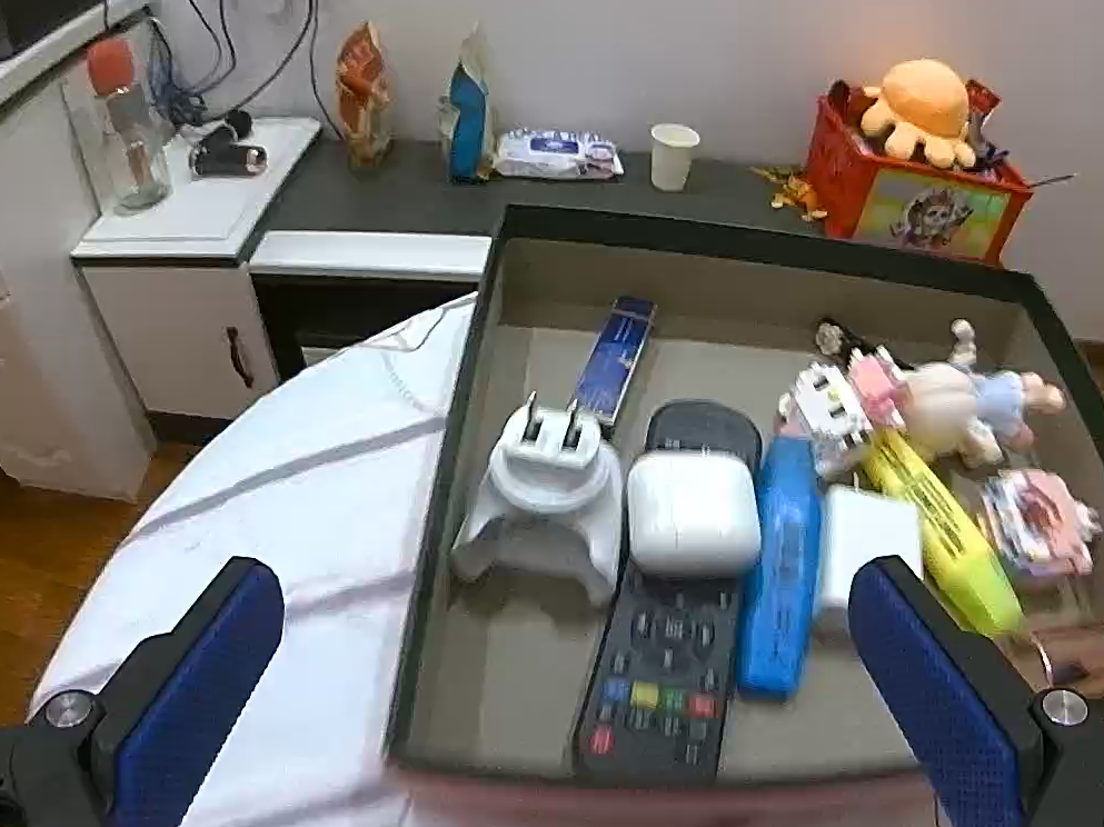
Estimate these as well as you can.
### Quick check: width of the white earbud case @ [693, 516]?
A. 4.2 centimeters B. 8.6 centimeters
A.

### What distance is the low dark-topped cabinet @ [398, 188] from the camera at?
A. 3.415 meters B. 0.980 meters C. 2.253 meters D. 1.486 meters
B.

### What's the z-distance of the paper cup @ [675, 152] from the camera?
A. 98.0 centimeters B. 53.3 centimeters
A.

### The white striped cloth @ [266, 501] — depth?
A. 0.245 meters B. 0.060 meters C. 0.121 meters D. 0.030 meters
A.

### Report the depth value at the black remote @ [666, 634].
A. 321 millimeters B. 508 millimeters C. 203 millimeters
C.

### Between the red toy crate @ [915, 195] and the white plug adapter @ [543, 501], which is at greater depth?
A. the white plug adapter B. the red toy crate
B.

